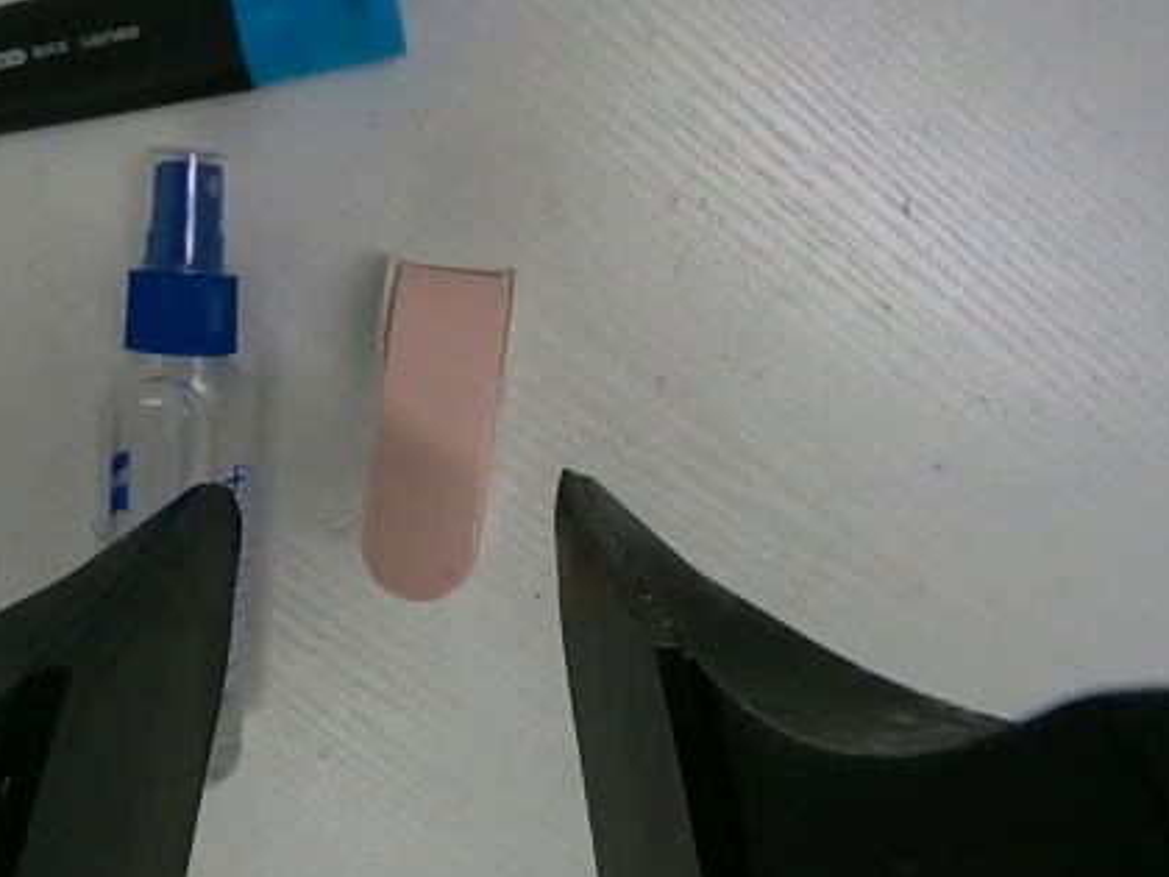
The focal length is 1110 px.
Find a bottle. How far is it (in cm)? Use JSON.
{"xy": [179, 416], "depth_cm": 22.1}
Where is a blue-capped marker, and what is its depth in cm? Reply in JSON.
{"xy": [235, 20], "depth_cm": 21.5}
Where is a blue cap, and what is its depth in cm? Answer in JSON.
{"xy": [313, 4], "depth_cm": 21.5}
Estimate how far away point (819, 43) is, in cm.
23.0
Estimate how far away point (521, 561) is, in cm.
24.5
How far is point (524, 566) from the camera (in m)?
0.245
